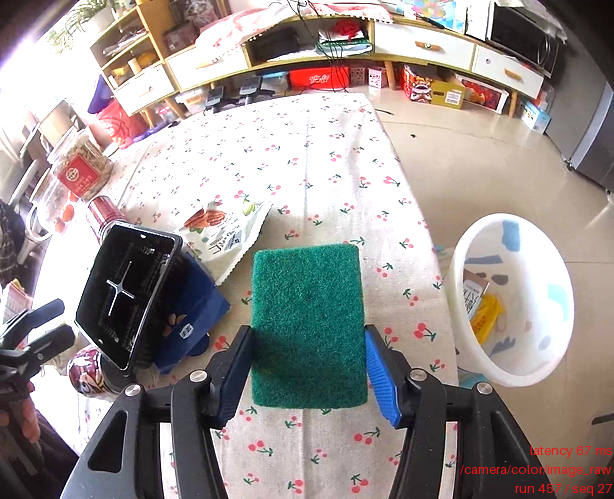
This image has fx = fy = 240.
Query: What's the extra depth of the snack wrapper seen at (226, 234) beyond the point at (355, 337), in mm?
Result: 91
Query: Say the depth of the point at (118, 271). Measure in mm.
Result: 162
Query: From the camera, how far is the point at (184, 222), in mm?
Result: 215
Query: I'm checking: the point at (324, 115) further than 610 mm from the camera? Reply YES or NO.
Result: NO
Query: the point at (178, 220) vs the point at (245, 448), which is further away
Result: point at (178, 220)
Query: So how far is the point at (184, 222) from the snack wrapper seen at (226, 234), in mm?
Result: 59
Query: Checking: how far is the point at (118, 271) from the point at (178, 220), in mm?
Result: 95
